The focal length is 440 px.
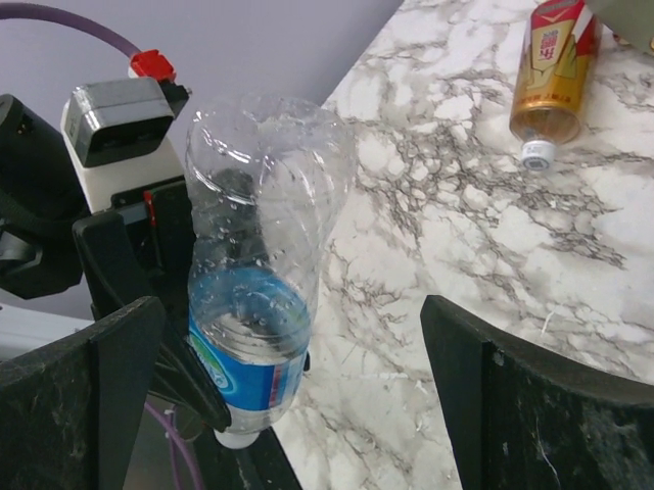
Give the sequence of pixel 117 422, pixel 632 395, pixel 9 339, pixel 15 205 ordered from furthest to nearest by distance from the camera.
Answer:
pixel 9 339, pixel 15 205, pixel 117 422, pixel 632 395

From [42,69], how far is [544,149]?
2.132 ft

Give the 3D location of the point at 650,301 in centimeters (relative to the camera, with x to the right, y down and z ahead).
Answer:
(25.7, 4.5, 35.8)

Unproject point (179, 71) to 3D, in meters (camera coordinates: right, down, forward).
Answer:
(-0.233, -0.273, 0.689)

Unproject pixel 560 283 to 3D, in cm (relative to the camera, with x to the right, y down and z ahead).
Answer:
(21.1, 3.5, 40.7)

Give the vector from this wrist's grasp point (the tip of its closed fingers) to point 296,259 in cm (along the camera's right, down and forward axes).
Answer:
(0.1, -1.3, 2.8)

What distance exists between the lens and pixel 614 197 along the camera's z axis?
0.409m

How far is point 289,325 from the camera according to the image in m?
0.194

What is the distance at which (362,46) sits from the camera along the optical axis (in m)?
0.817

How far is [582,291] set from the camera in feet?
1.288

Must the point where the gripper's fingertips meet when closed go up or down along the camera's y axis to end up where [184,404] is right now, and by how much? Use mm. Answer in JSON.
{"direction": "down", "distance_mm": 65}

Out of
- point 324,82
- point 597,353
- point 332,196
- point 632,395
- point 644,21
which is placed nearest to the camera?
point 632,395

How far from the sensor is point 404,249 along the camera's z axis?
536mm

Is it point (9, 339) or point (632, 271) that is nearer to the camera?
point (632, 271)

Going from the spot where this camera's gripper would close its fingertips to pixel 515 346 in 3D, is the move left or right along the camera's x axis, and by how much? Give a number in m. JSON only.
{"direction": "right", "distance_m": 0.054}

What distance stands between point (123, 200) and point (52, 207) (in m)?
0.073

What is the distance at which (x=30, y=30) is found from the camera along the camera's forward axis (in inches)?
22.70

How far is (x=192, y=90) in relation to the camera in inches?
28.03

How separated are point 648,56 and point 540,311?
0.280 metres

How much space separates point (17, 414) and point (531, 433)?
89 mm

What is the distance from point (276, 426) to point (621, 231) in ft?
1.391

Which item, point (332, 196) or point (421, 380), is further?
point (421, 380)

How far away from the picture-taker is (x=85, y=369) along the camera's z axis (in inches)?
3.74

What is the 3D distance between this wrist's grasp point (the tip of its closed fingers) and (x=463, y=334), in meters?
0.059

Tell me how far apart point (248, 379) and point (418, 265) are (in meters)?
0.341

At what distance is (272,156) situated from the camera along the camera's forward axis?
0.499 ft

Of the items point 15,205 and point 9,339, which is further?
point 9,339
